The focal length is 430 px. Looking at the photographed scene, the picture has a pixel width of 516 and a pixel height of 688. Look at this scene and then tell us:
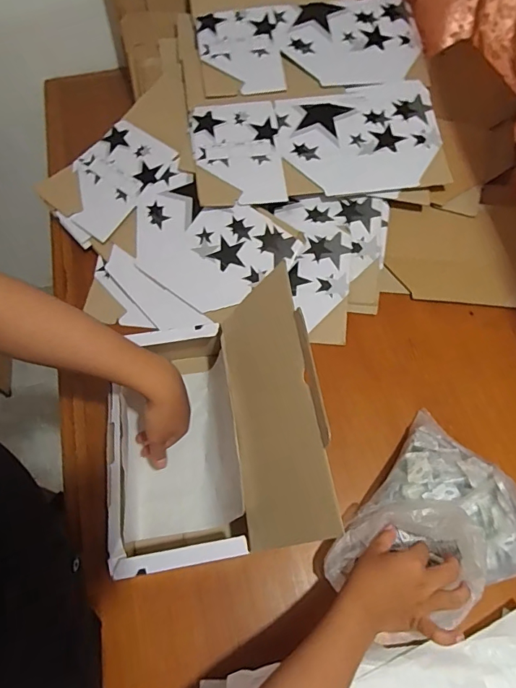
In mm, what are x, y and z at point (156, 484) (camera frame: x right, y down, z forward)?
(-135, 186, 567)

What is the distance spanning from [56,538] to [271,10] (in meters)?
0.915

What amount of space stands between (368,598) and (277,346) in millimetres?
267

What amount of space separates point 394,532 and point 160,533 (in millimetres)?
289

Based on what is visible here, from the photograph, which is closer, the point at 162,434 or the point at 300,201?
the point at 162,434

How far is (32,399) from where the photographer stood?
139.9cm

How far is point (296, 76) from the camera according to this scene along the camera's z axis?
30.56 inches

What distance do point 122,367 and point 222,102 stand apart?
1.837 ft

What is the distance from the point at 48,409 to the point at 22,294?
3.686 feet

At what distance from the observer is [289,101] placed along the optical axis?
759 millimetres

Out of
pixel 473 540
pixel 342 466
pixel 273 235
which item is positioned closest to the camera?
pixel 473 540

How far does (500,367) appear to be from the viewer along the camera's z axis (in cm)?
65.1

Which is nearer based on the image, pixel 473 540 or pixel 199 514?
pixel 473 540

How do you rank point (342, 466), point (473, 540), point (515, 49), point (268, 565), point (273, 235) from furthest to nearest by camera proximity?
point (515, 49)
point (273, 235)
point (342, 466)
point (268, 565)
point (473, 540)

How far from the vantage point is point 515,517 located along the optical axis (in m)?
0.492

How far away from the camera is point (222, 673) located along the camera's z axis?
47.9 cm

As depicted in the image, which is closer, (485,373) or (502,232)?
(485,373)

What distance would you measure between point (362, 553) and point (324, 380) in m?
0.244

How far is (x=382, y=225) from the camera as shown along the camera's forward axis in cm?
71.5

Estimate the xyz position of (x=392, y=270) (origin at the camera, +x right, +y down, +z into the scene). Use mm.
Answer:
(224, -122, 713)

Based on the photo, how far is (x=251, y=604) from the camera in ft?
1.683

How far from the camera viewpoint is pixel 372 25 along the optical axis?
0.811 metres

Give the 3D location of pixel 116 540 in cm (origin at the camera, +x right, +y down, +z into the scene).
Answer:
(-14.8, 20.7, 44.8)
